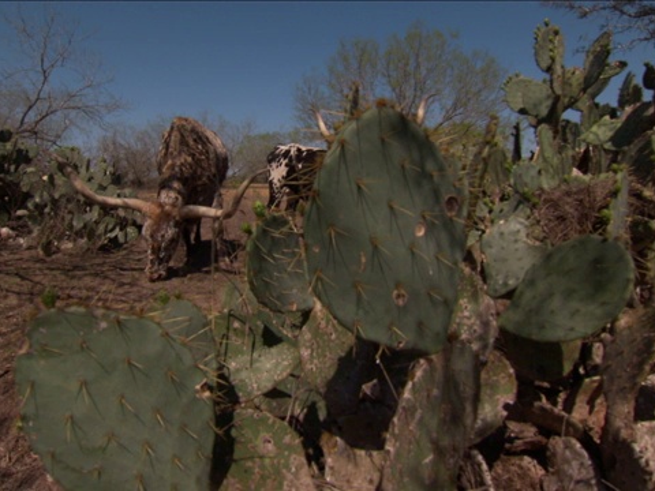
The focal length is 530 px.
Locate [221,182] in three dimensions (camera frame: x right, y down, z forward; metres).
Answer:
(-1.28, -0.77, 6.35)

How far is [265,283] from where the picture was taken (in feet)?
5.75

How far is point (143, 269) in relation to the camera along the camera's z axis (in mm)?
6134

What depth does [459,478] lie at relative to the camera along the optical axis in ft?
5.26

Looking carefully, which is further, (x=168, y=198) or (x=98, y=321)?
(x=168, y=198)

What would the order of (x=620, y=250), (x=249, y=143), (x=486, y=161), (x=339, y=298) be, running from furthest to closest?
(x=249, y=143) > (x=486, y=161) > (x=620, y=250) > (x=339, y=298)

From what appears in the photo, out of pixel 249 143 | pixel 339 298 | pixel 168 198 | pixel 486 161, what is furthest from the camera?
pixel 249 143

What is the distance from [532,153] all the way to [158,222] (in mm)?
3610

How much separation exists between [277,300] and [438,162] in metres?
0.76

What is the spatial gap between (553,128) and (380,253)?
9.83ft

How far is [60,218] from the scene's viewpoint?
688 cm

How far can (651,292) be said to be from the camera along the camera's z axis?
1.94 m

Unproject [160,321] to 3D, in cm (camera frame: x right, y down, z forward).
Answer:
(-49, 22, 153)

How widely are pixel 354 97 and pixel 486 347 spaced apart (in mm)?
870

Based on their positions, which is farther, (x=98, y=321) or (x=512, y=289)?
(x=512, y=289)

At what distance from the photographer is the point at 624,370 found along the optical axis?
5.29ft

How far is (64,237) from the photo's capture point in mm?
6886

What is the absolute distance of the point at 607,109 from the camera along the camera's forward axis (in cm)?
383

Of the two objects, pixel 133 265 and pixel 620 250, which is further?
pixel 133 265

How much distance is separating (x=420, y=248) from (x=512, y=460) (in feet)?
3.13

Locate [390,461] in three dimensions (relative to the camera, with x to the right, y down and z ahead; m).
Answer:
(0.16, 0.55, 1.34)

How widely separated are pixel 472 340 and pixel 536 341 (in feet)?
1.21

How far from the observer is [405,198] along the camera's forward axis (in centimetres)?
127
